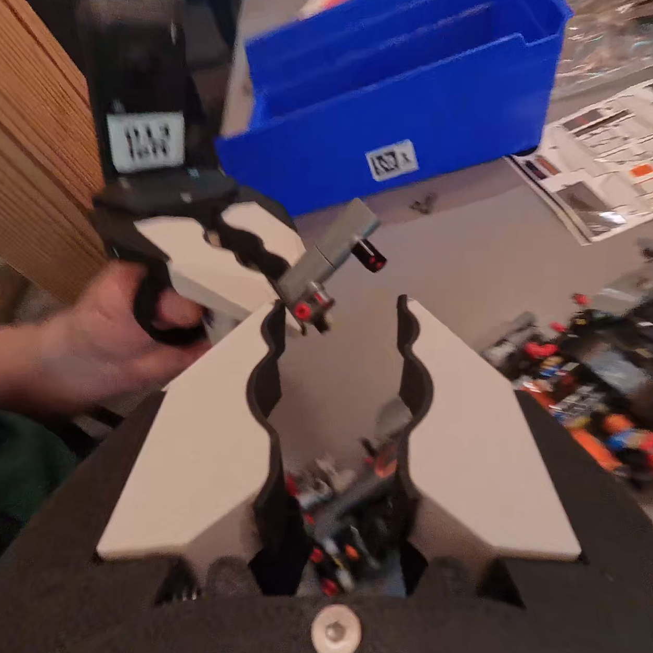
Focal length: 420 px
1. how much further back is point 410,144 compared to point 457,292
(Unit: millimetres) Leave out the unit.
54
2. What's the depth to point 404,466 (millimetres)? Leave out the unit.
75
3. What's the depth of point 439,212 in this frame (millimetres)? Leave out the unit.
370
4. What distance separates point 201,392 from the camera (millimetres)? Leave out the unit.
91
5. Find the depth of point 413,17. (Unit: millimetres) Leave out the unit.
459
